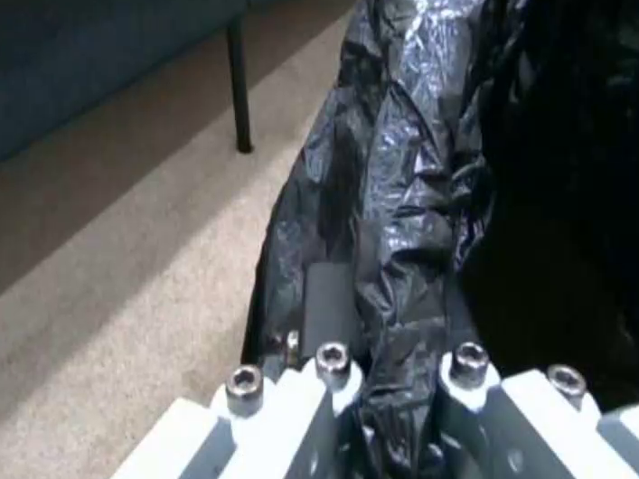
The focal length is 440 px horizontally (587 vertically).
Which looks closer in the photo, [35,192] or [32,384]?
[32,384]

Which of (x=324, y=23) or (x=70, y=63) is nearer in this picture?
(x=70, y=63)

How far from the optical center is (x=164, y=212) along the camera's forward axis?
2.217 feet

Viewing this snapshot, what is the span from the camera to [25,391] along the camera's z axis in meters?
0.492

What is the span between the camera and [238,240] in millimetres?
650

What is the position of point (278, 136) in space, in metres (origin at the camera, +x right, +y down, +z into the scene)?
(-0.073, -0.142, 0.815)

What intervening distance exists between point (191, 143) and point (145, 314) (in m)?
0.298

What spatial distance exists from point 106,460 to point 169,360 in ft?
0.344

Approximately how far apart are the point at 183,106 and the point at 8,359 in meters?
0.462

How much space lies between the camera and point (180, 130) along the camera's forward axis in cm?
80.9

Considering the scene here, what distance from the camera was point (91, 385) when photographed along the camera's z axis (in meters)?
0.501

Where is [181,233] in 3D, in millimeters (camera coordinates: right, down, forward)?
(-201, -6, 651)

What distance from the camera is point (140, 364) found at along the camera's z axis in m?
0.519

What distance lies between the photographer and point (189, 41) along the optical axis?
57.1cm

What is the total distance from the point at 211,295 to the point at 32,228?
11.23 inches

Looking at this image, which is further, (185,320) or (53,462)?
(185,320)

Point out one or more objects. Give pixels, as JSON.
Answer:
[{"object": "crinkly black bag", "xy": [405, 155]}]

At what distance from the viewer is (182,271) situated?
1.996 feet
